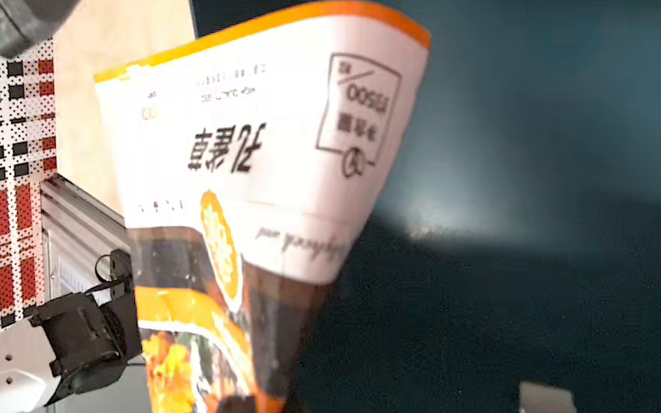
pixel (x=89, y=99) camera distance: 624 millimeters
estimated depth of pixel (x=125, y=150): 122 millimeters
farther target (pixel (x=638, y=273), pixel (x=31, y=151)): Pixel (x=31, y=151)
pixel (x=542, y=65) z-depth: 170 millimeters
spatial distance pixel (x=74, y=137) to pixel (x=31, y=151): 113 millimeters
depth order pixel (x=74, y=137) vs pixel (x=633, y=95) - farther: Pixel (x=74, y=137)
